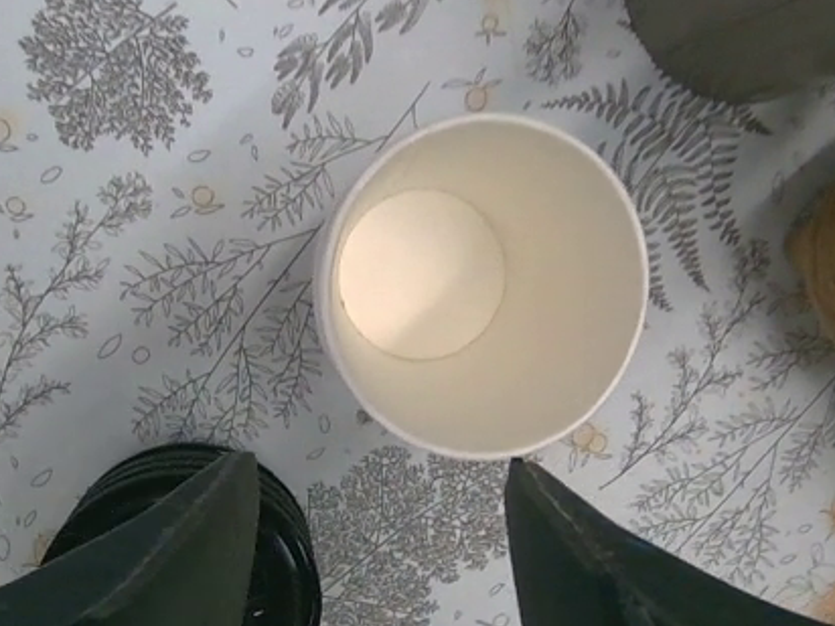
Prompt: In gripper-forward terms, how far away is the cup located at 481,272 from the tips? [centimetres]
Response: 13.4 centimetres from the fingertips.

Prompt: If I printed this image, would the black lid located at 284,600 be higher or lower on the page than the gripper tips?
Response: The black lid located at 284,600 is lower in the image.

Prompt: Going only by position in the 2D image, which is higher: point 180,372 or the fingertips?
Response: In the 2D image, point 180,372 appears higher than the fingertips.

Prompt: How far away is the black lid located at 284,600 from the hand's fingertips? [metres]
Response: Distance is 0.129 metres.

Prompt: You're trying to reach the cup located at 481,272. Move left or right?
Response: Easy: right.

